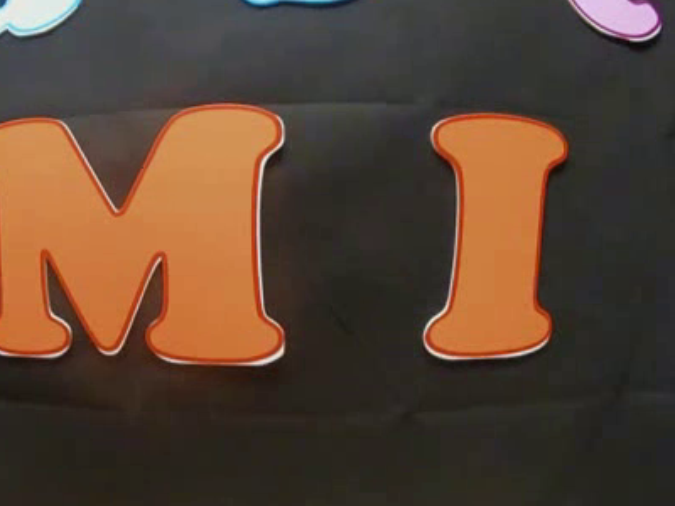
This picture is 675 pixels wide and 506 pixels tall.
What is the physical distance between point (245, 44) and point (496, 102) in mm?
293

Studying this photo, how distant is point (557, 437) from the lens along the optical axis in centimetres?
63.4

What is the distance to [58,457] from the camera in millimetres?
595

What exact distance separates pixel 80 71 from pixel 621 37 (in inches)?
27.32

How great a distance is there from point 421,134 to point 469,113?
0.214 feet

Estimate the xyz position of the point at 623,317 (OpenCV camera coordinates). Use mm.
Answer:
(370, 81, 626)

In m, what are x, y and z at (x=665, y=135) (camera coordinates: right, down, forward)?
(0.444, -0.184, 0.618)

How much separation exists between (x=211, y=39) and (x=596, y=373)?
2.124 ft

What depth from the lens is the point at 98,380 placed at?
587mm

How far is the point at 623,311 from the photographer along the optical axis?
2.053ft

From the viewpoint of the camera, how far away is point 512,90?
59.8 centimetres

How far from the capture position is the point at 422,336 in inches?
23.94

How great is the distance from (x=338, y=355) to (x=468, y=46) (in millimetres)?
435

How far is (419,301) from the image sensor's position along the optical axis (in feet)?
1.982

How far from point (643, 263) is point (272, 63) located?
525 millimetres

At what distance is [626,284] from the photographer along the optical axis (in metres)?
0.624

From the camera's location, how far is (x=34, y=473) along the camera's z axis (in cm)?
59.5

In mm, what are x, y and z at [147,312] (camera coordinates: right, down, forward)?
(-211, 75, 581)
